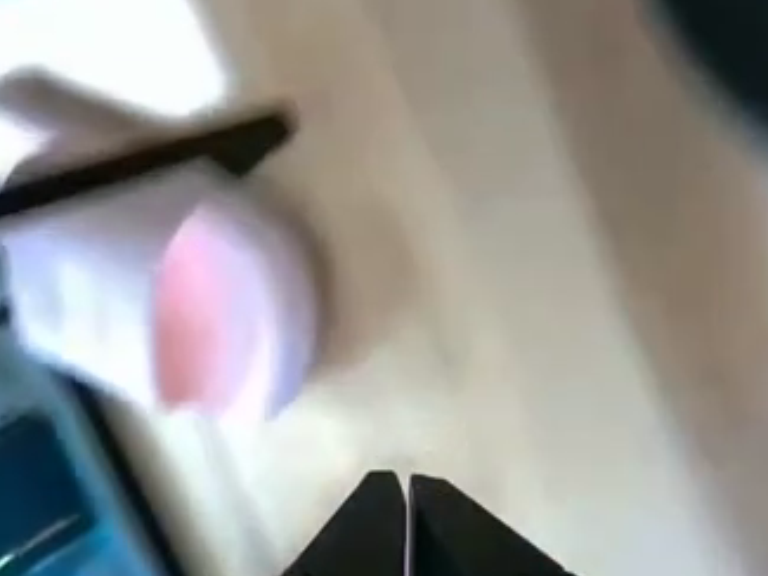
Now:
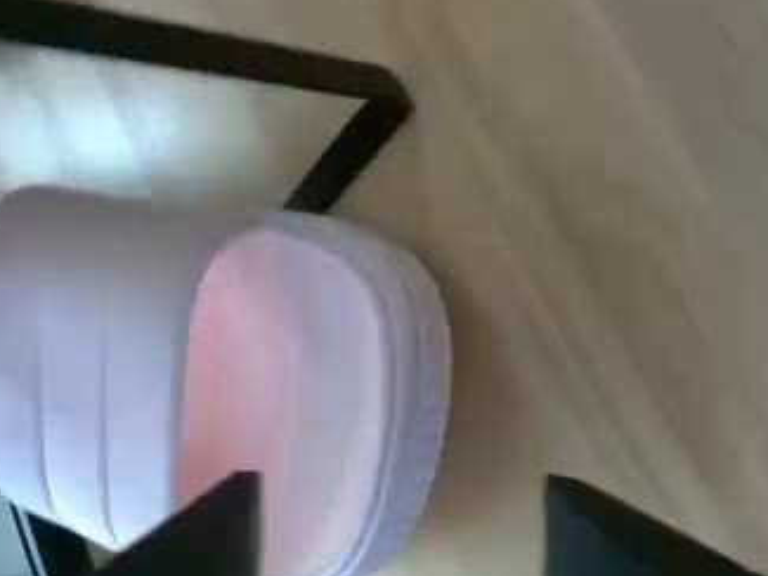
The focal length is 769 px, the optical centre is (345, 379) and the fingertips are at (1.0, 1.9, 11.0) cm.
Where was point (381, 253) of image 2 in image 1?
[273, 239]
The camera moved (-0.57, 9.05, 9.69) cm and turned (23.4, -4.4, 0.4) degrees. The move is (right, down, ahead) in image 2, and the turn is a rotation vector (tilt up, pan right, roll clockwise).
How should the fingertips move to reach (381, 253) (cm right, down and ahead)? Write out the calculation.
In image 1: (273, 239)
Lens distortion: small
With the camera's turn undone = (273, 239) rotated by (-23.4, 4.4, -0.4) degrees = (333, 558)
Shift in y = 558 - 253 = 305 px
Pixels from centre = 558 - 379 = 179 px
Depth = (focal length * move down - pixels from centre * move ahead) / shift = (769 * 9.05 - 179 * 9.69) / 305 = (6959.45 - 1734.51) / 305 = 5224.94 / 305 = 17.1 cm
Right of the camera = (x - centre x) * depth / focal length = (381 - 345) * 17.1 / 769 = 0.8 cm
Down from the camera = (y - centre y) * depth / focal length = (253 - 379) * 17.1 / 769 = -2.8 cm
Offset = (right, down, depth) - fingertips = (0.8, -2.8, 17.1) - (1.0, 1.9, 11.0) = (-0.2, -4.7, 6.1) cm
Between the fingers? no
